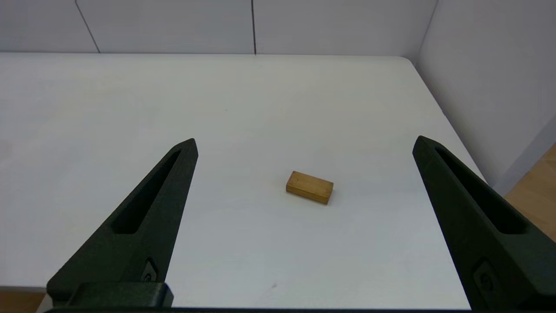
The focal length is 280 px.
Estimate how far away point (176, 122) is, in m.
0.48
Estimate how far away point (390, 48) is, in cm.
64.0
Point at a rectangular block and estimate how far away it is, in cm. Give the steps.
Pixel: (309, 187)
Endpoints: (288, 180), (331, 194)
Span in the image = √((331 − 288)² + (194 − 180)²) = 45 px
True span ≈ 5.7 cm
Distance = focal length × true span / span in the image = 280 × 5.7 / 45 = 35.5 cm
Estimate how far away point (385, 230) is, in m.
0.34
